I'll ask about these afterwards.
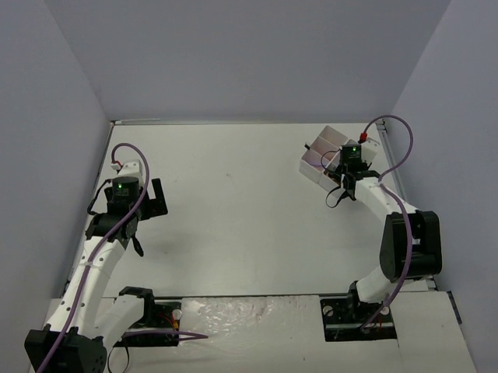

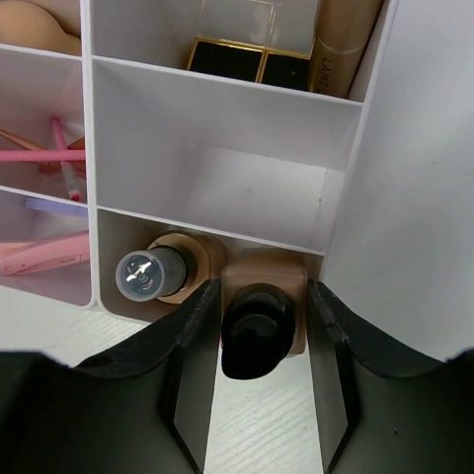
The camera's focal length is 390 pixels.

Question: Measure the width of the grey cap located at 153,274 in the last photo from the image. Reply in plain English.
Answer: That'd be about 0.018 m.

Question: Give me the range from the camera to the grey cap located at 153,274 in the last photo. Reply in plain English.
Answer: I'd estimate 0.142 m.

